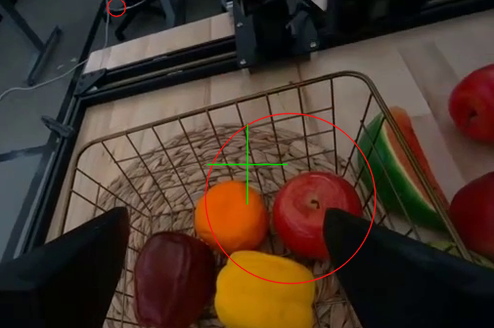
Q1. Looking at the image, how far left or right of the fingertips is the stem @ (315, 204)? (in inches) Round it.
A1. It's 3 inches right.

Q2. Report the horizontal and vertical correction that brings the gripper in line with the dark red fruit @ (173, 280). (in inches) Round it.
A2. Needs 1 inch left and 5 inches down to point at the dark red fruit @ (173, 280).

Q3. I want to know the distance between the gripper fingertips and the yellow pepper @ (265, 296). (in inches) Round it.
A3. The gap is 7 inches.

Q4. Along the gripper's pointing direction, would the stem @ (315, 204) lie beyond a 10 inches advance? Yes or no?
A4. no

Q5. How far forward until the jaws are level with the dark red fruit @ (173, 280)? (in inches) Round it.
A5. 5 inches.

